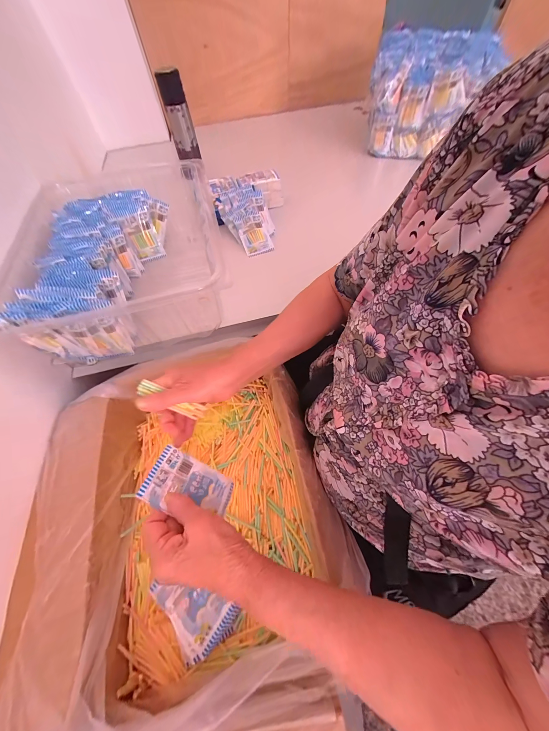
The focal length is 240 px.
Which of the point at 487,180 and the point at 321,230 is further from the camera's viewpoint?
the point at 321,230

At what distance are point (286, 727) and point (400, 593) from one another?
0.184 m

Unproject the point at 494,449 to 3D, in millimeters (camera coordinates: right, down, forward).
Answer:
(146, 56, 161)

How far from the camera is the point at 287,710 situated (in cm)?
21.9

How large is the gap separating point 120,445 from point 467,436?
0.435m

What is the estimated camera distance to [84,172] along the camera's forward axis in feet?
3.335

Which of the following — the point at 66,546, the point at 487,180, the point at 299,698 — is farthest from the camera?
the point at 66,546

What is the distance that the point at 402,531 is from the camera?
0.873ft

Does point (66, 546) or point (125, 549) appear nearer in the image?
point (66, 546)

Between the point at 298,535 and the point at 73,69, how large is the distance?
1.219 meters

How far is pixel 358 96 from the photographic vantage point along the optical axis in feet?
3.560

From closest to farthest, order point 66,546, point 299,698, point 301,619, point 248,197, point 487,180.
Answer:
point 487,180
point 301,619
point 299,698
point 66,546
point 248,197

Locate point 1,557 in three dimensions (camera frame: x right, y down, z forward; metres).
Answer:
(-0.471, 0.332, 0.419)

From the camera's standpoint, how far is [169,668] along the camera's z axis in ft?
0.982

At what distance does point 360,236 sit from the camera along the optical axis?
85.0 cm

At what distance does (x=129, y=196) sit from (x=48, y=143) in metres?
0.791

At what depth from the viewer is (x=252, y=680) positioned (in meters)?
0.234

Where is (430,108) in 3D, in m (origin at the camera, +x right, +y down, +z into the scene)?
(0.426, -0.700, 0.662)

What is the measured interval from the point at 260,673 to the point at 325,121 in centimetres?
169.1

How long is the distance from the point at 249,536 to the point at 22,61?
1.285m

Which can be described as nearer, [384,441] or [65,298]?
[384,441]

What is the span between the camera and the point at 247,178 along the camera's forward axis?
2.022ft

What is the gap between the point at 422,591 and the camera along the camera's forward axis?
30.7cm
